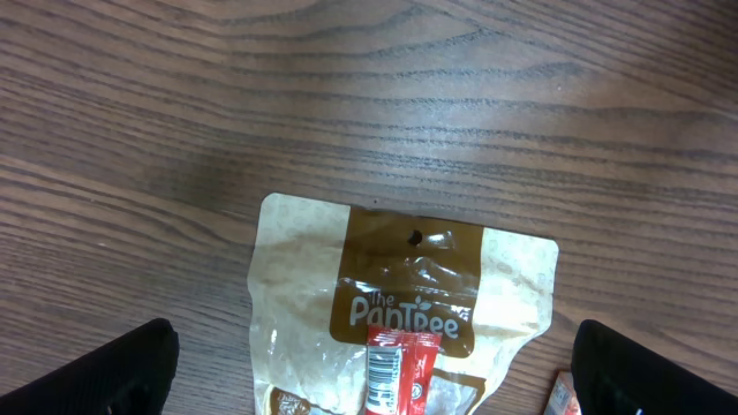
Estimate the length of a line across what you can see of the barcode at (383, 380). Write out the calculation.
Actual size ≈ 1.4 cm
Opposite edges: (367, 379), (398, 381)
Apparent size = sqrt((398 - 367)^2 + (381 - 379)^2) = 31 px
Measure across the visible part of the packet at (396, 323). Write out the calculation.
Actual size ≈ 13.8 cm
Opposite edges: (253, 301), (523, 343)
Apparent size = sqrt((523 - 253)^2 + (343 - 301)^2) = 273 px
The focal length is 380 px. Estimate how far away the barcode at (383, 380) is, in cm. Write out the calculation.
Depth = focal length * actual size / apparent size = 380 * 1.4 / 31 = 17.2 cm
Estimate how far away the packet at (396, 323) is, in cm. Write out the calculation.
Depth = focal length * actual size / apparent size = 380 * 13.8 / 273 = 19.2 cm
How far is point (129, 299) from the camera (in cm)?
19.3
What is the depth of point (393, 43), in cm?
17.6
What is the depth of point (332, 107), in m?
0.18
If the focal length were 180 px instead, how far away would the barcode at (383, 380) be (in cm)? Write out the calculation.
Depth = focal length * actual size / apparent size = 180 * 1.4 / 31 = 8.1 cm
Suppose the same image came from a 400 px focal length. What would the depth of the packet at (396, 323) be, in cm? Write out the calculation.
Depth = focal length * actual size / apparent size = 400 * 13.8 / 273 = 20.2 cm
